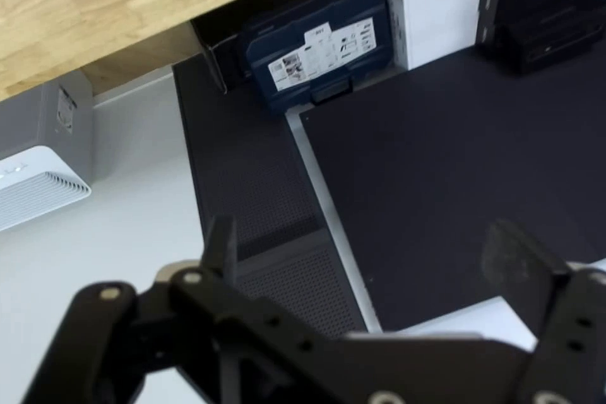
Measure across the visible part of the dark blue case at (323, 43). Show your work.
True size ≈ 38.0 cm
Opposite edges: (253, 77), (387, 14)
Size in the image = √((387 − 253)² + (77 − 14)²) = 148 px
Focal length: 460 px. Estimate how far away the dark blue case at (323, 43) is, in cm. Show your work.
Distance from the camera = focal length × true size / size in the image = 460 × 38.0 / 148 = 118.1 cm
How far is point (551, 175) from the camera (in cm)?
99.8
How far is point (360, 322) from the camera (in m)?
0.978
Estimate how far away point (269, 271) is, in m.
1.108
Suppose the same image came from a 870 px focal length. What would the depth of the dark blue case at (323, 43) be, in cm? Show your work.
Distance from the camera = focal length × true size / size in the image = 870 × 38.0 / 148 = 223.4 cm
